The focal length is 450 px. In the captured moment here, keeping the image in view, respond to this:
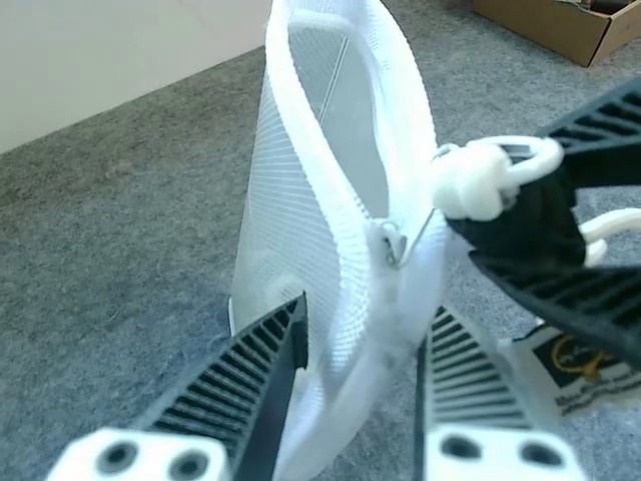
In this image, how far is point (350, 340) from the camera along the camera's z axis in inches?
4.74

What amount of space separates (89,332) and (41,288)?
58 millimetres

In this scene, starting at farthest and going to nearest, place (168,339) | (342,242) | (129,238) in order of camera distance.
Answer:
(129,238), (168,339), (342,242)

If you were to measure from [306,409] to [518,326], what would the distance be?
212 millimetres

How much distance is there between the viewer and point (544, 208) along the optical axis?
0.300 feet

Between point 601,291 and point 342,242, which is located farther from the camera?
point 342,242

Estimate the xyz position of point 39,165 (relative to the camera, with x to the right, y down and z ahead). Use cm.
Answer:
(-25.2, -6.7, 40.8)

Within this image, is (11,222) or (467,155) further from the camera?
(11,222)

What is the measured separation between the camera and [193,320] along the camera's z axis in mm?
307

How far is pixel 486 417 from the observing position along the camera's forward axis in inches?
3.32

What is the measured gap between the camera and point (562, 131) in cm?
9.7

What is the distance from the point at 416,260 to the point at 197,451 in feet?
0.215

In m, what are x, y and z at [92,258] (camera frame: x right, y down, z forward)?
(-0.172, 0.013, 0.342)

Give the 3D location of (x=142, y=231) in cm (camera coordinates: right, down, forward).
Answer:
(-13.9, -0.7, 35.5)

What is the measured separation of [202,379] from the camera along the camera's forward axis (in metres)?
0.102

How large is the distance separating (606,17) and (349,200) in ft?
1.508

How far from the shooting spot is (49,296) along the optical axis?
12.71 inches

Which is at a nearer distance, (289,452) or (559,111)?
(289,452)

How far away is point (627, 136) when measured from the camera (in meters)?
0.089

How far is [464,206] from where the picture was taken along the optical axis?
94 mm

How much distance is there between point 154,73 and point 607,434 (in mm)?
477

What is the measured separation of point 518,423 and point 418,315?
37 mm

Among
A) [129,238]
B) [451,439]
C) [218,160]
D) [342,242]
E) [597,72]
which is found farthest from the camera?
[597,72]
